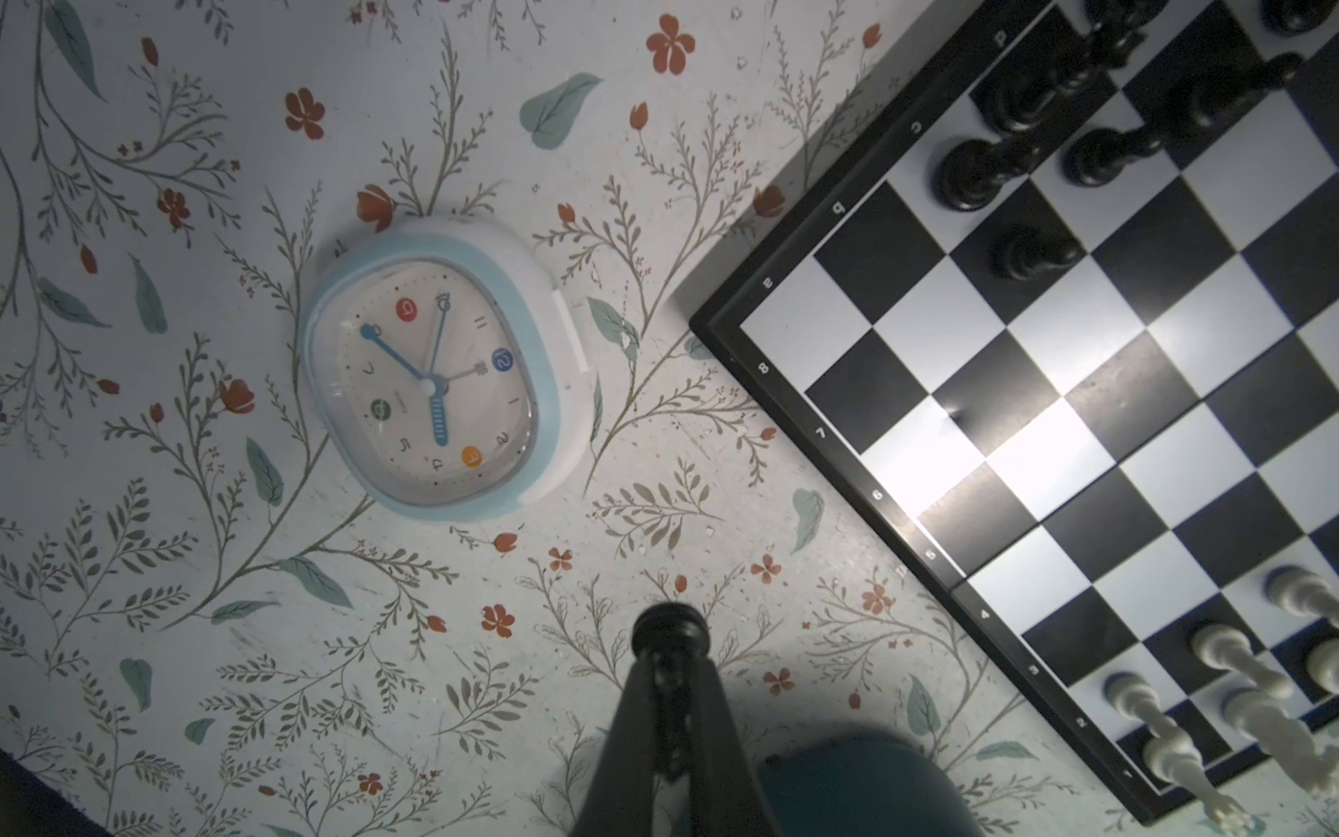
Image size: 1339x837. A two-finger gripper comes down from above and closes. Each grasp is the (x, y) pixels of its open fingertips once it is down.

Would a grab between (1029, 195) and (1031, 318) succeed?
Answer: Yes

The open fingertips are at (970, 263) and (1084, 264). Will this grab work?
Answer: Yes

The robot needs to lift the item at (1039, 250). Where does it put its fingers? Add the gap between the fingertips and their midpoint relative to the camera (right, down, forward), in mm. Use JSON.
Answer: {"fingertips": [[977, 257], [1080, 257]], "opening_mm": 31, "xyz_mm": [116, -49, 151]}

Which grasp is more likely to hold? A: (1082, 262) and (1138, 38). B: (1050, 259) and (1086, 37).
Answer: A

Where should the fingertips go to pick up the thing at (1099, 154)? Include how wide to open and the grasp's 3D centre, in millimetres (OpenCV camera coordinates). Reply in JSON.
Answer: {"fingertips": [[1057, 217], [1146, 88]], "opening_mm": 38, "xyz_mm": [131, -76, 143]}

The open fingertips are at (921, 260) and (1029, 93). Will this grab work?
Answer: No

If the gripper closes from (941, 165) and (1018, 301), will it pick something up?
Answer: No

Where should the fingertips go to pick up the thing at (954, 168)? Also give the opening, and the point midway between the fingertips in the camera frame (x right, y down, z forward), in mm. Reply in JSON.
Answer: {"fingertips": [[937, 99], [1004, 256]], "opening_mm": 50, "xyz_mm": [94, -70, 146]}

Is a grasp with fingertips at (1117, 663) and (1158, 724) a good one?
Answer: Yes

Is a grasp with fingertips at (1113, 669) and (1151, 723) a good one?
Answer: Yes

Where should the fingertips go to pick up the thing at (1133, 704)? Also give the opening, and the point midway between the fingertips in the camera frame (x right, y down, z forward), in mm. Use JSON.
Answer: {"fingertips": [[1117, 726], [1153, 671]], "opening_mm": 26, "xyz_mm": [182, 102, 183]}

